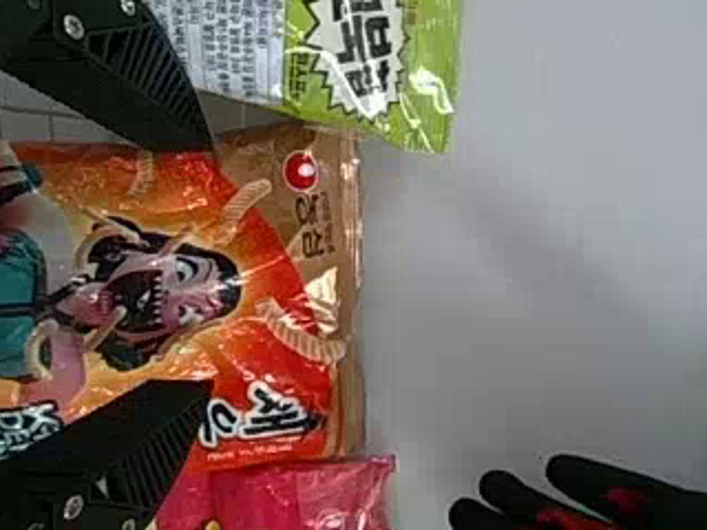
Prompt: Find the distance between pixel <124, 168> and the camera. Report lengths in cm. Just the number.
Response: 19.0

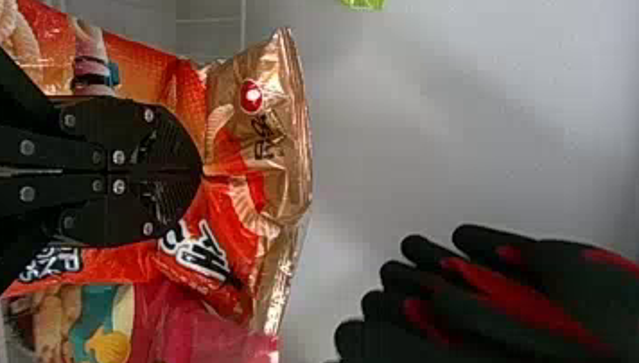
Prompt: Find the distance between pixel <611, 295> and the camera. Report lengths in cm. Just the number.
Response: 12.7

